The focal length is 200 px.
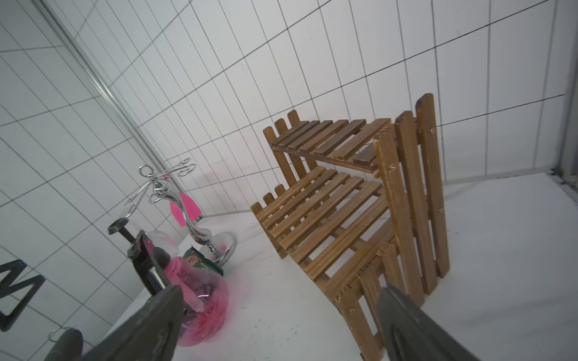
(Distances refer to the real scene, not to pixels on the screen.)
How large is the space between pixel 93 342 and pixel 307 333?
739 mm

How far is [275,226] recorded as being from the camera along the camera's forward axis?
1.413 ft

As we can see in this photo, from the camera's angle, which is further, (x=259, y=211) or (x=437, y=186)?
(x=259, y=211)

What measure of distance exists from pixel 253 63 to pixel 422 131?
1.511ft

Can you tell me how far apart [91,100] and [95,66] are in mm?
120

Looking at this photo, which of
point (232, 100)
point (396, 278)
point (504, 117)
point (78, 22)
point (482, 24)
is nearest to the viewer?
point (396, 278)

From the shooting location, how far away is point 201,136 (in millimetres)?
757

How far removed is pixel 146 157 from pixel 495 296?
111.3 cm

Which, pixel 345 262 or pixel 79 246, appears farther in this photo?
pixel 79 246

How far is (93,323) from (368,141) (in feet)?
3.119

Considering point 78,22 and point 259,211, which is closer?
point 259,211

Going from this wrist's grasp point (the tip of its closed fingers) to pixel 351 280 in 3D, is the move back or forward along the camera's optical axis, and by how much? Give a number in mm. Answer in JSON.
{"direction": "forward", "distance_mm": 167}

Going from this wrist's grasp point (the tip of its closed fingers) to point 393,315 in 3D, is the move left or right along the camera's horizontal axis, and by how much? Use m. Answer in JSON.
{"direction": "right", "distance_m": 0.046}

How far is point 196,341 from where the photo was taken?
0.430 meters

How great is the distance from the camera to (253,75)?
564 millimetres

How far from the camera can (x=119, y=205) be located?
768mm

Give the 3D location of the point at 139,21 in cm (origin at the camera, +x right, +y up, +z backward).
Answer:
(-41.3, 43.6, -59.1)

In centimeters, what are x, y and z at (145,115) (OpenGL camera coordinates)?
(-53.1, 24.2, -79.6)

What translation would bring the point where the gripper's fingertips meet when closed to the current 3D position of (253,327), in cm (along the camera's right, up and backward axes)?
(-5.9, -24.2, -33.7)

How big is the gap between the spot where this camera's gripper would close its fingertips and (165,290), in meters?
0.052

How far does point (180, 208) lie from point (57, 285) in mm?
413

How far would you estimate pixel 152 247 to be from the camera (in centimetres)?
39.1

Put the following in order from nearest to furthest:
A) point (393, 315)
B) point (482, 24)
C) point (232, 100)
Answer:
point (393, 315), point (482, 24), point (232, 100)

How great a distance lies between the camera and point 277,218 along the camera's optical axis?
0.438 metres

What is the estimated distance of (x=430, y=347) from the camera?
0.207ft

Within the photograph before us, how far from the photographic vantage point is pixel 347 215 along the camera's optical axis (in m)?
0.352

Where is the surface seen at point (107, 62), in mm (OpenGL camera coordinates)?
(-619, 394, -720)
